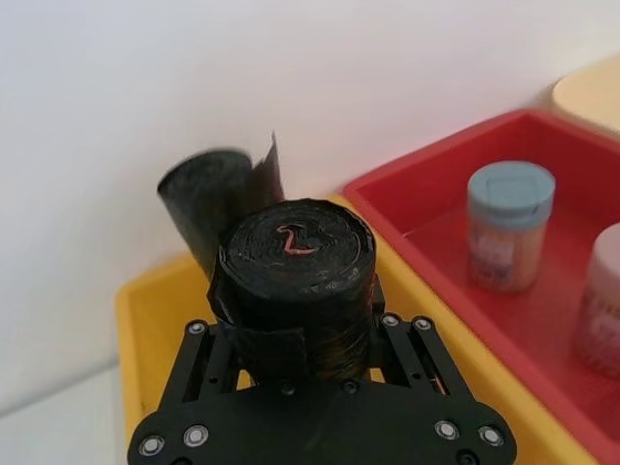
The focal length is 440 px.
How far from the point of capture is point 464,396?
0.125m

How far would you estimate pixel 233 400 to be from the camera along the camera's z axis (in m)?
0.111

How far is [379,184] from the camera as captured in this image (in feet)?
1.130

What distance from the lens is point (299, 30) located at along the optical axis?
10.96 inches

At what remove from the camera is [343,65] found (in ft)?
0.991

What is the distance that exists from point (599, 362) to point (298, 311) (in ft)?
0.719

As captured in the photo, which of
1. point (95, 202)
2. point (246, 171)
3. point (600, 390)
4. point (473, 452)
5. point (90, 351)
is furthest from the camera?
point (90, 351)

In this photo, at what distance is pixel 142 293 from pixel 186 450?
21.0 centimetres

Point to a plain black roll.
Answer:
[202,204]

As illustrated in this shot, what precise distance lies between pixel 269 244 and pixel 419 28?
25.6cm

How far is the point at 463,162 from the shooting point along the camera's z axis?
1.186 ft

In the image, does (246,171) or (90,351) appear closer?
(246,171)

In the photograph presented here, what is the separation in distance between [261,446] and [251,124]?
23.7cm

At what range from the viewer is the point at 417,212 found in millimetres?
368

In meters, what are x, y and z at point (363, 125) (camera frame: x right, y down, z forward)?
(0.041, -0.081, 0.333)

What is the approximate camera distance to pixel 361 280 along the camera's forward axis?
0.108 m

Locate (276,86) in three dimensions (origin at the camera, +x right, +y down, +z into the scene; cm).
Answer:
(-2.3, -9.7, 29.2)

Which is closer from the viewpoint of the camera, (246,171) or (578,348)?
(246,171)
